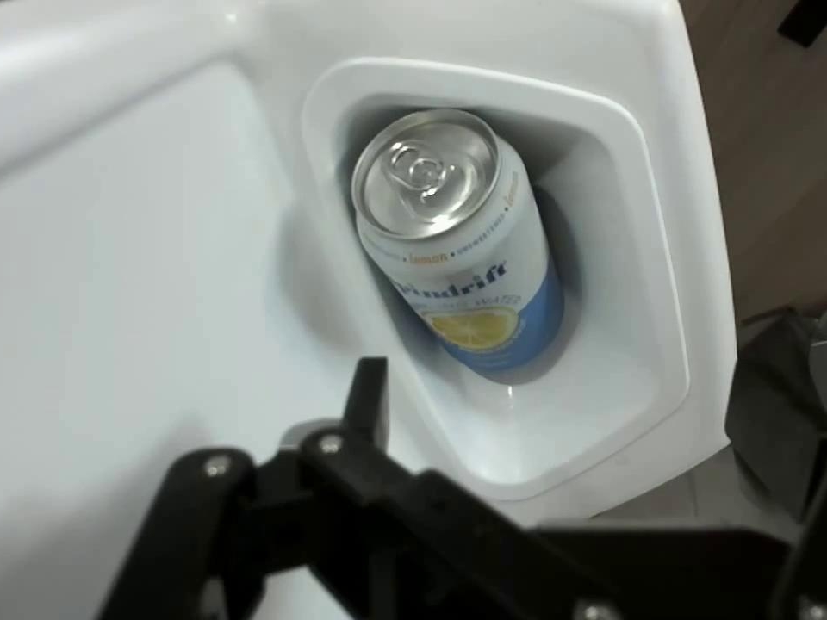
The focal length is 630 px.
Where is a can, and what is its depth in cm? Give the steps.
Position in the image: (473, 267)
Edge pixels: (376, 266), (540, 217)
Size in the image = √((540 − 376)² + (266 − 217)²) = 171 px
Physical size ≈ 6.7 cm
Depth = focal length × physical size ÷ size in the image = 630 × 6.7 ÷ 171 = 24.7 cm
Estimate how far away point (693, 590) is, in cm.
8.3
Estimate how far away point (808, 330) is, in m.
1.82
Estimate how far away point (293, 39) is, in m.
0.22
